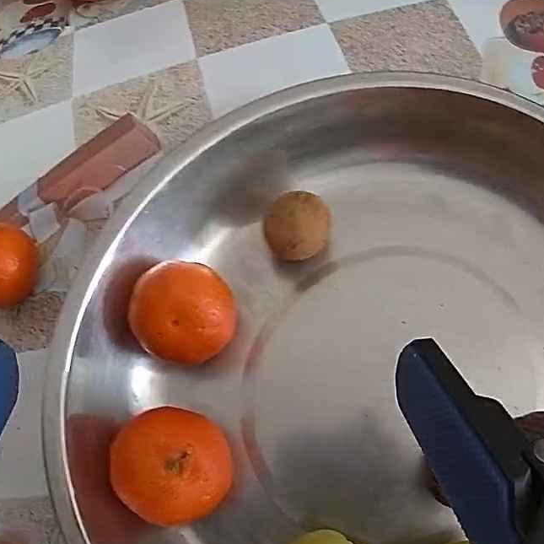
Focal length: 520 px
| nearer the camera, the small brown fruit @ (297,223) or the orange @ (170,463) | orange |
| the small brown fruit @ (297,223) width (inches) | 0.9 |
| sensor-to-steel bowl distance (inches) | 7.1 |
